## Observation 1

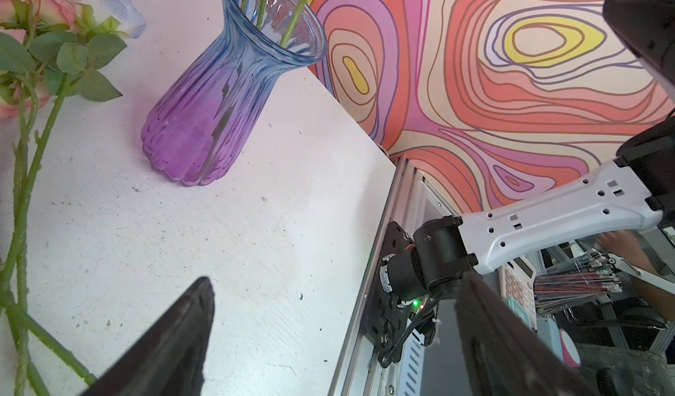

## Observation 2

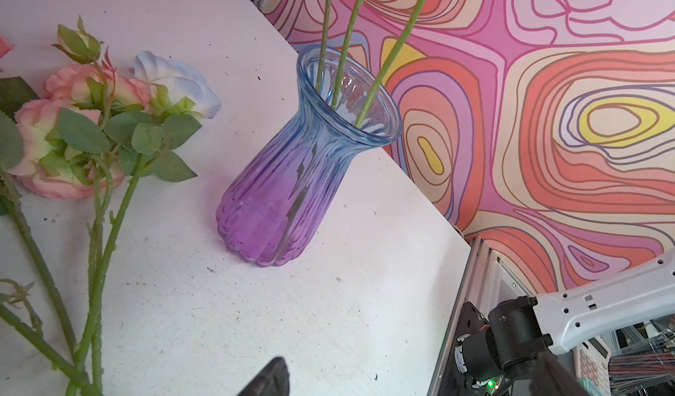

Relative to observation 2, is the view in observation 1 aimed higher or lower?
lower
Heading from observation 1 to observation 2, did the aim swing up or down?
up
